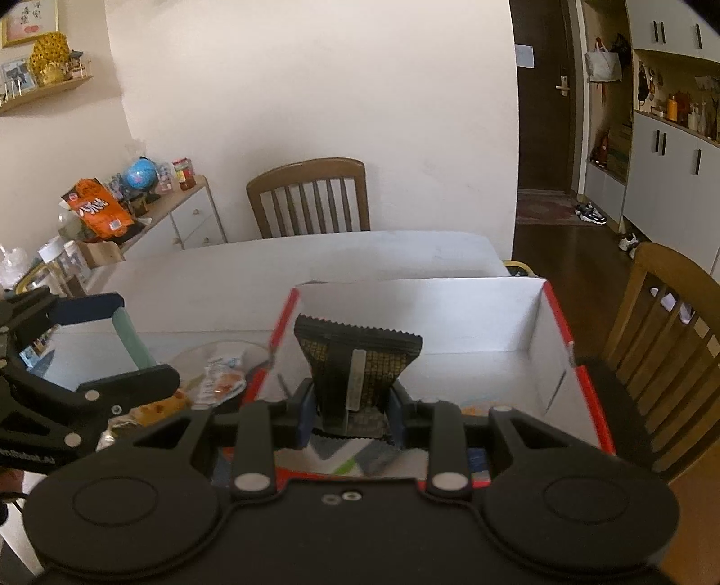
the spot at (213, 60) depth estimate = 90.1 centimetres
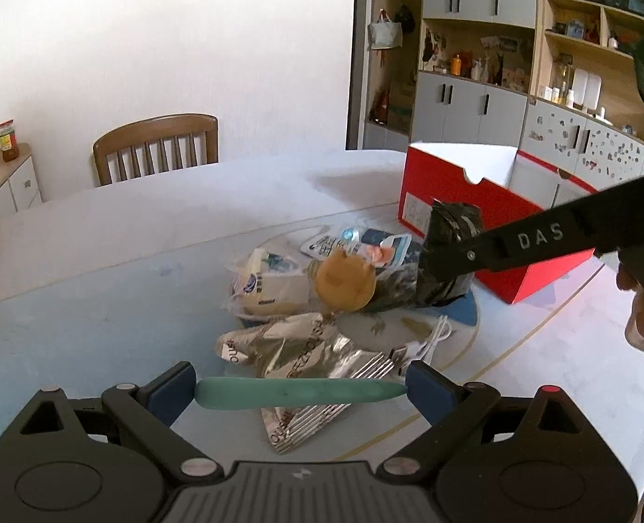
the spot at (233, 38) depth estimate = 104.5 centimetres
